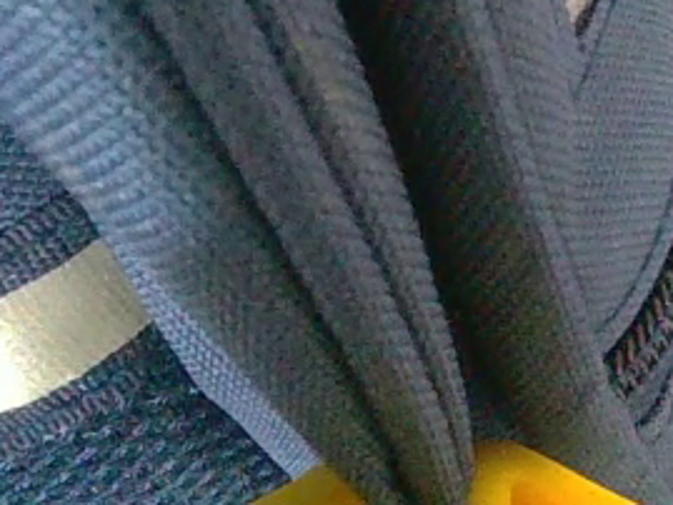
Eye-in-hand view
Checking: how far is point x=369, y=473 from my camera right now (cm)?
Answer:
7.9 centimetres.
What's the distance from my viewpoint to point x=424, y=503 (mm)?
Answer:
79 millimetres.
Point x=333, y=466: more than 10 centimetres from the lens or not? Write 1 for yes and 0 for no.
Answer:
0
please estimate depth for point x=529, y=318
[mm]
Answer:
90 millimetres.
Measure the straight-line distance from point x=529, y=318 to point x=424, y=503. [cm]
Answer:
2.0 centimetres.
